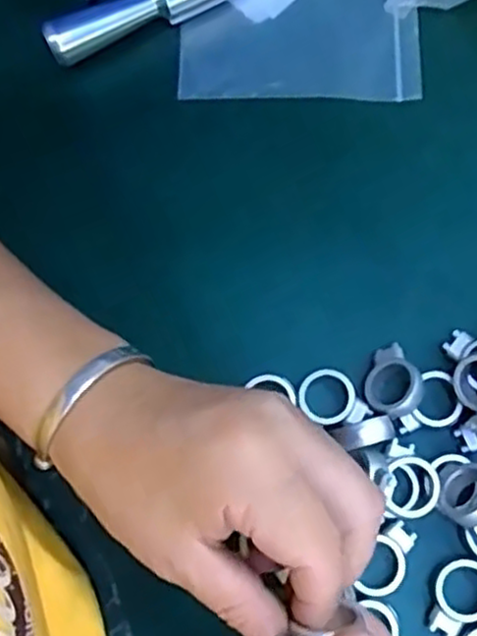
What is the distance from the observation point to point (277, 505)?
0.212 meters

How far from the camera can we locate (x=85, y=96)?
15.34 inches

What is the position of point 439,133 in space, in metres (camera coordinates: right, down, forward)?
(0.104, -0.094, 0.355)

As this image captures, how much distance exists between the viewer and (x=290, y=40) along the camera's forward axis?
0.376 metres

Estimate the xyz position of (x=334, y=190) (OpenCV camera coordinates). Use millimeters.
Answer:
(50, -64, 353)

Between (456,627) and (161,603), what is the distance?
12.9 centimetres

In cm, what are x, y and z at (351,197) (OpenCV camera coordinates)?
(5.8, -6.0, 35.1)

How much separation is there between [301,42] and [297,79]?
0.072 feet

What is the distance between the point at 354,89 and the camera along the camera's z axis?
36.3 centimetres

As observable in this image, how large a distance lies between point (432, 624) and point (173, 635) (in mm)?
113

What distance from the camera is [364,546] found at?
229 millimetres

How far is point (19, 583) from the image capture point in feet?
0.771

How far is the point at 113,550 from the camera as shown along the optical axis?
31.8 cm

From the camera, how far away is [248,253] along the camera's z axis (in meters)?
0.349

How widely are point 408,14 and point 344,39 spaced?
1.42 inches

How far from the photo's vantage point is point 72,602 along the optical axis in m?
0.286
